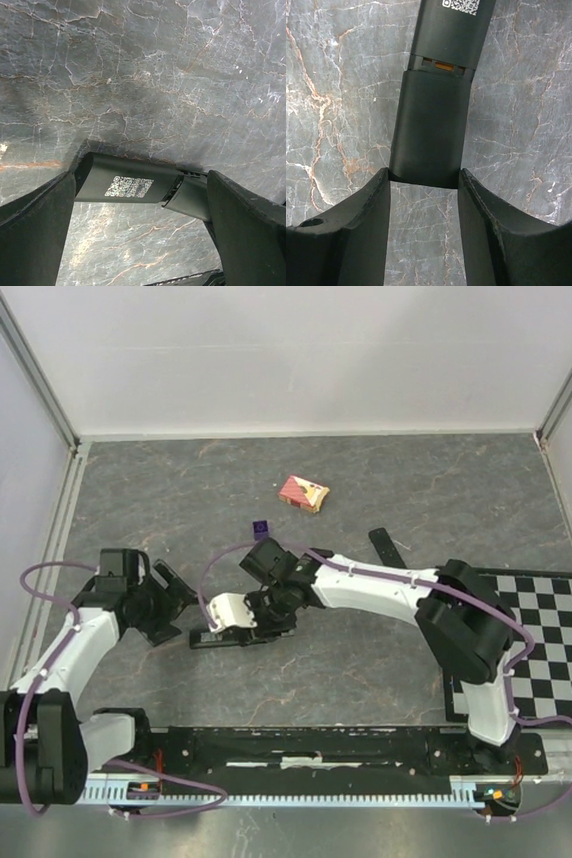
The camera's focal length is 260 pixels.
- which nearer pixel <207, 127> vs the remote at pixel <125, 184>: remote at pixel <125, 184>
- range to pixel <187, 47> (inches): 6.8
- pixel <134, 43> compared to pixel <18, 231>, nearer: pixel <18, 231>
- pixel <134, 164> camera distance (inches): 7.5
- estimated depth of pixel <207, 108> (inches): 8.7
